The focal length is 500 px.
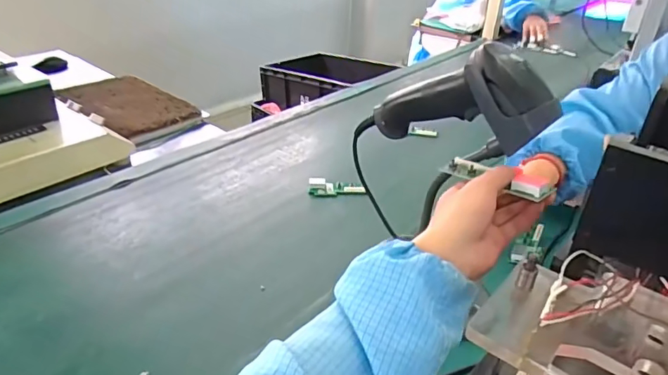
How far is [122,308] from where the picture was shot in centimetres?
56.5

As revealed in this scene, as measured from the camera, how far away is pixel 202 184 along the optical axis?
2.641 ft

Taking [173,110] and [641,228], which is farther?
[173,110]

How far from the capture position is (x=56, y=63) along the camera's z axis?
1.389 metres

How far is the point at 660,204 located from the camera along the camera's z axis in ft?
0.993

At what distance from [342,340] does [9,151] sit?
0.750m

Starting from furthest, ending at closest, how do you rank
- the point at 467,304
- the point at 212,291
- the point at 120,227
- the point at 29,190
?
1. the point at 29,190
2. the point at 120,227
3. the point at 212,291
4. the point at 467,304

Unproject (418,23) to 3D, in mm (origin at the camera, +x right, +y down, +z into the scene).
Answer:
(316, -617, 1881)

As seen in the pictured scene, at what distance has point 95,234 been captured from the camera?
67.6cm

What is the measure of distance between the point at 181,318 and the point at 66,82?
1.067 metres

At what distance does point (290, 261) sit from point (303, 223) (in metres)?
0.089

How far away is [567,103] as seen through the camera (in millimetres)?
851

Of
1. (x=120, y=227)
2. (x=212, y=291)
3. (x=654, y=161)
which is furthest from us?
(x=120, y=227)

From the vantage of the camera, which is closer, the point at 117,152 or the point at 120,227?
the point at 120,227

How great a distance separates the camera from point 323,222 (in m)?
0.728

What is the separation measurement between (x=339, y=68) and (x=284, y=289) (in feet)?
6.361

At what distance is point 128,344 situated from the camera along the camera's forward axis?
1.708ft

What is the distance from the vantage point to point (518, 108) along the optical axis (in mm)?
414

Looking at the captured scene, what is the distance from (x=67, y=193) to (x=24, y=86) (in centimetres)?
26.0

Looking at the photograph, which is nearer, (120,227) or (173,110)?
(120,227)

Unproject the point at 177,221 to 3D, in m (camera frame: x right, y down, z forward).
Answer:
(-0.223, 0.049, 0.713)

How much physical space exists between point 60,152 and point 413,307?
761 millimetres

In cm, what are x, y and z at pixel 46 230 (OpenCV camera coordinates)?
(-39.7, 6.0, 68.9)
